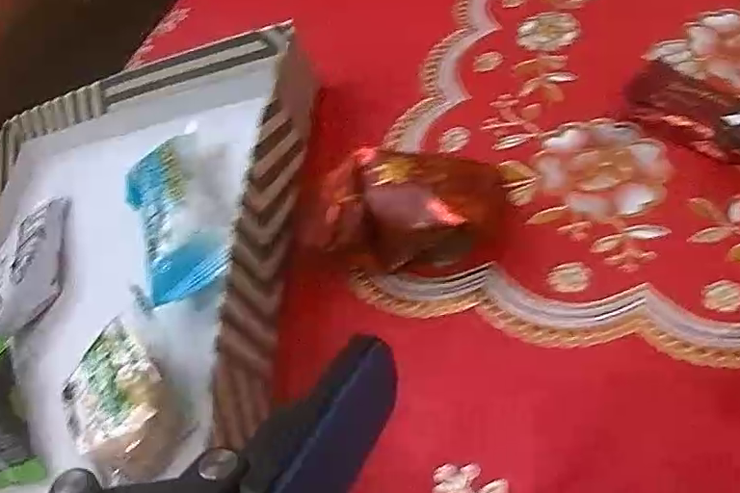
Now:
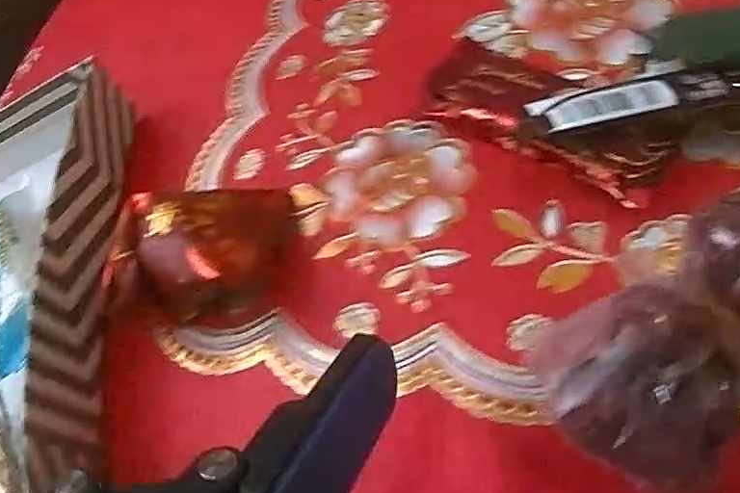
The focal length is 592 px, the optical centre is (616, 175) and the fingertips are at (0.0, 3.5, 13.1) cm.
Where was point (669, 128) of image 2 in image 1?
out of view
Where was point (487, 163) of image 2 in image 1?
[681, 161]
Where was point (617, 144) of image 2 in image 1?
out of view
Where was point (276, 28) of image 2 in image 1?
[466, 26]
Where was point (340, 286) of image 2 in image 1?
[553, 248]
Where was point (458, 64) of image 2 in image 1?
[651, 79]
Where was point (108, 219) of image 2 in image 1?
[298, 169]
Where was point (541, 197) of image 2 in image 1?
[728, 192]
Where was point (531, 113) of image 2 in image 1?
[730, 123]
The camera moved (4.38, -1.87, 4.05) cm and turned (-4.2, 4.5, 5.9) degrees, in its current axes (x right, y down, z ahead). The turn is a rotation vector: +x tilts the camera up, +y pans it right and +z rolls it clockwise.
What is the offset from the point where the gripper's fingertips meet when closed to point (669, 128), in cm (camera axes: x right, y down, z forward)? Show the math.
In image 1: out of view, so can't triangulate
Depth by eye ≈ 17.0 cm
Right of the camera = (x − centre x) × depth ÷ focal length = (669 − 616) × 17.0 ÷ 592 = 1.5 cm
Down from the camera = (y − centre y) × depth ÷ focal length = (128 − 175) × 17.0 ÷ 592 = -1.3 cm
From the fingertips = (right, down, depth) − fingertips = (1.5, -1.3, 17.0) − (0.0, 3.5, 13.1) = (1.5, -4.8, 3.9) cm
Would the fingertips close on that exact spot? no
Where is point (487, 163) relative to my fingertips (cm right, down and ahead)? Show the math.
In image 1: (681, 161)
Lens distortion: small
Corrected for the turn = (681, 161) rotated by (4.2, -4.5, -5.9) degrees = (630, 113)
Shift in x = 630 − 487 = 143 px
Pixels from centre = 630 − 616 = 14 px
Depth = (focal length × move right − pixels from centre × move ahead) ÷ shift = (592 × 4.38 − 14 × 4.05) ÷ 143 = (2592.96 − 56.7) ÷ 143 = 2536.26 ÷ 143 = 17.7 cm
Right of the camera = (x − centre x) × depth ÷ focal length = (487 − 616) × 17.7 ÷ 592 = -3.9 cm
Down from the camera = (y − centre y) × depth ÷ focal length = (163 − 175) × 17.7 ÷ 592 = -0.4 cm
From the fingertips = (right, down, depth) − fingertips = (-3.9, -0.4, 17.7) − (0.0, 3.5, 13.1) = (-3.9, -3.9, 4.6) cm
Would the fingertips close on that exact spot? no
